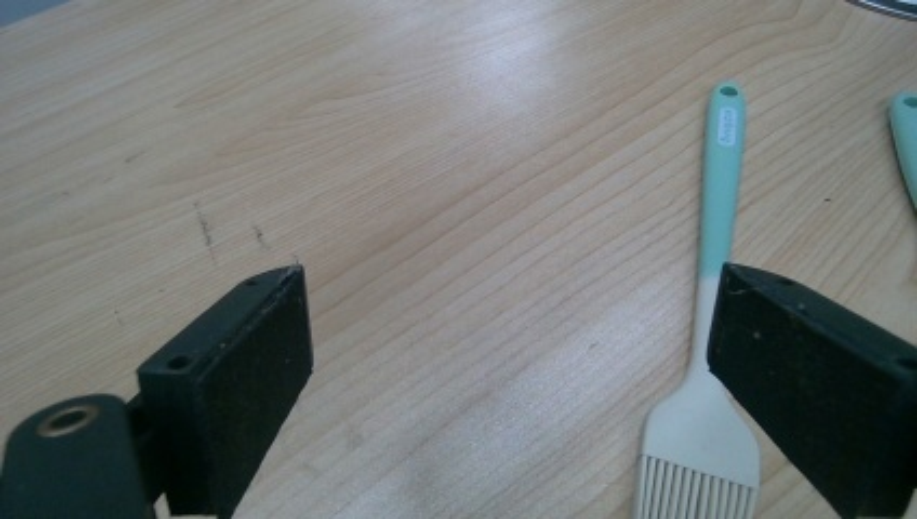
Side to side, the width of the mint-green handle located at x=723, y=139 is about 1.3 centimetres.
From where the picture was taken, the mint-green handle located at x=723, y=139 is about 19.4 centimetres away.
